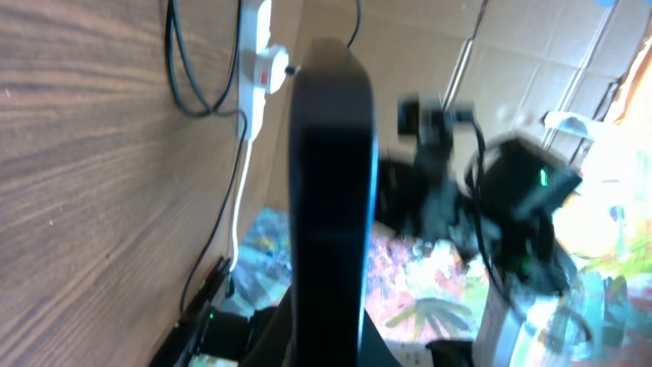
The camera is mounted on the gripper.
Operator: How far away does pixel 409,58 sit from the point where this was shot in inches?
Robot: 34.3 inches
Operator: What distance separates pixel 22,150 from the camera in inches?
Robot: 6.2 inches
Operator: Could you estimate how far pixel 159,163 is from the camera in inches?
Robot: 11.6 inches
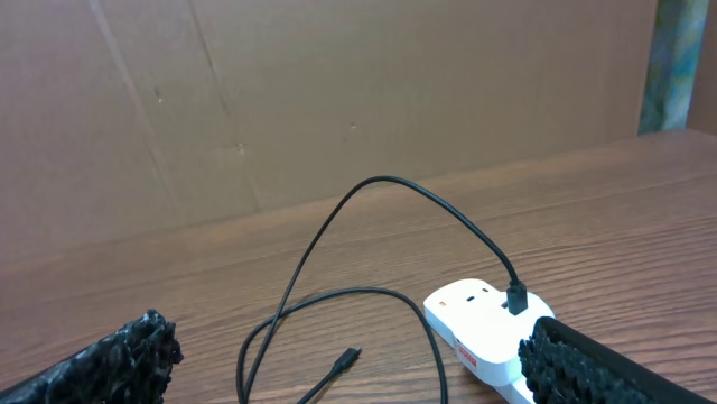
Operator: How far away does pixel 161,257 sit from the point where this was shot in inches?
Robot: 22.3 inches
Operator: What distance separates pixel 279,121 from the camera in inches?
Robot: 23.1 inches
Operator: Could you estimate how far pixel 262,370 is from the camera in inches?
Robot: 12.8 inches
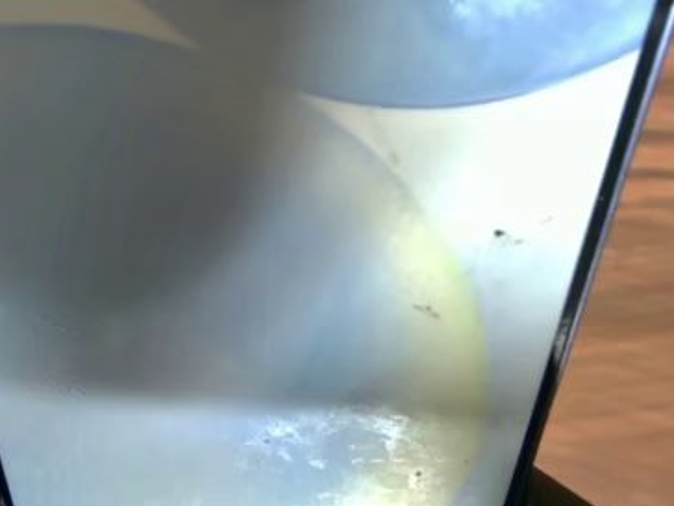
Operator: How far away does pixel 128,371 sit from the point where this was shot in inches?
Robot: 2.8 inches
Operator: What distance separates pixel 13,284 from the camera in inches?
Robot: 2.6 inches
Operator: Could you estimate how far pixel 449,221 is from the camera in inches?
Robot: 2.7 inches
